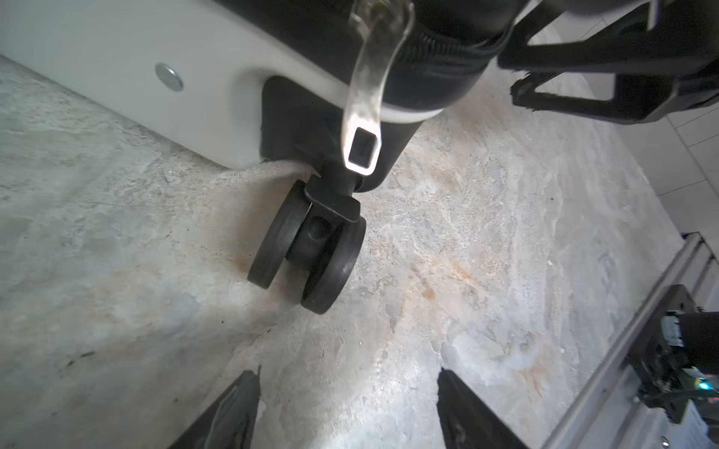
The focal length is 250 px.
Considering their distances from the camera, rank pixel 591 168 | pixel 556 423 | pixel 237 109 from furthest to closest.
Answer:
pixel 591 168
pixel 556 423
pixel 237 109

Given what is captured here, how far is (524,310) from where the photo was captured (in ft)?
0.76

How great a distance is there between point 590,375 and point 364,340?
0.800ft

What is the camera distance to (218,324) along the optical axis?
13.5 centimetres

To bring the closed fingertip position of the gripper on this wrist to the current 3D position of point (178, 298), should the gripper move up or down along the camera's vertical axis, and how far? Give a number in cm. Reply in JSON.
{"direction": "up", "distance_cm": 2.1}

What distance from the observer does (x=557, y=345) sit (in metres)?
0.23

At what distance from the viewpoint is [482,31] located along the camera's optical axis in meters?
0.07

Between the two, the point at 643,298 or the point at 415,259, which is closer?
the point at 415,259

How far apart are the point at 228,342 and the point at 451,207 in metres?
0.20

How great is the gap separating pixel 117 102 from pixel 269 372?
0.508 ft

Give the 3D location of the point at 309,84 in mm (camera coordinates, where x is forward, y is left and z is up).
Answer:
(90, 14, 51)

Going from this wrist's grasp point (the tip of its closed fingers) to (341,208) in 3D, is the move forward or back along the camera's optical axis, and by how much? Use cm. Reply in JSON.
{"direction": "forward", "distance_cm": 3.1}

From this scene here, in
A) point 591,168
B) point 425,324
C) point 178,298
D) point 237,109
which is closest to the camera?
point 237,109

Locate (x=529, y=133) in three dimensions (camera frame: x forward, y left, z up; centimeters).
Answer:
(32.9, -23.7, 12.7)

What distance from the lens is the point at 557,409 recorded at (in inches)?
8.33

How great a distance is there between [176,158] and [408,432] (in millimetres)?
213

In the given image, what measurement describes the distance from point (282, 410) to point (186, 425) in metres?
0.04

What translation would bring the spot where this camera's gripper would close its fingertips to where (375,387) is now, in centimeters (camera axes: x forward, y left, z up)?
(6.3, -1.7, -3.7)

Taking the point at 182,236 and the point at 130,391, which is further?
the point at 182,236

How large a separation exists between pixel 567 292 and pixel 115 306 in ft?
1.22

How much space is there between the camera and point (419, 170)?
230 mm

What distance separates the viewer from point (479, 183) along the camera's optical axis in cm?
25.8

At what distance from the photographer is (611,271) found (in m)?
0.31

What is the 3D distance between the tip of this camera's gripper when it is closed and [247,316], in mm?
74

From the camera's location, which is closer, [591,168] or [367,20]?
[367,20]

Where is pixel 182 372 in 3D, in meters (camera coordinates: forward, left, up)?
(0.123, 0.081, -0.062)

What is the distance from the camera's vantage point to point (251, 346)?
13.8 cm
